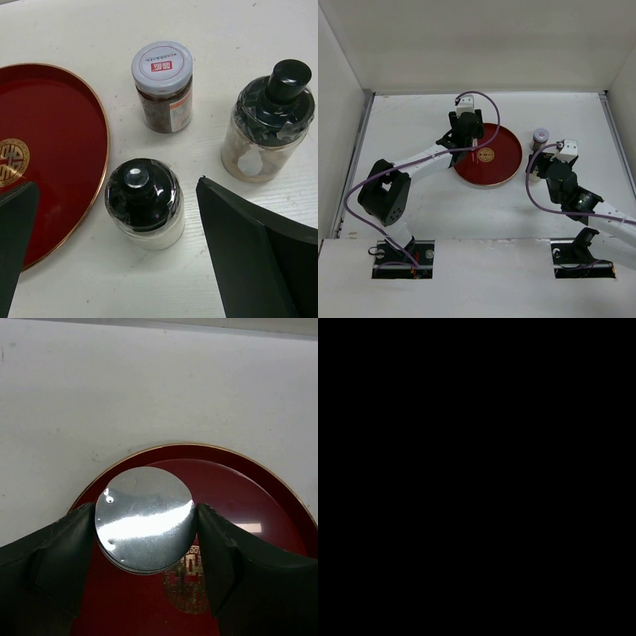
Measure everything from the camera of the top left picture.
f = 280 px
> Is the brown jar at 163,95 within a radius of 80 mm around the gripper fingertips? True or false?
false
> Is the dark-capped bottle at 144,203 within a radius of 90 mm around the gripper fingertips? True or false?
true
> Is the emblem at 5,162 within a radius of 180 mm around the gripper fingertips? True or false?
false
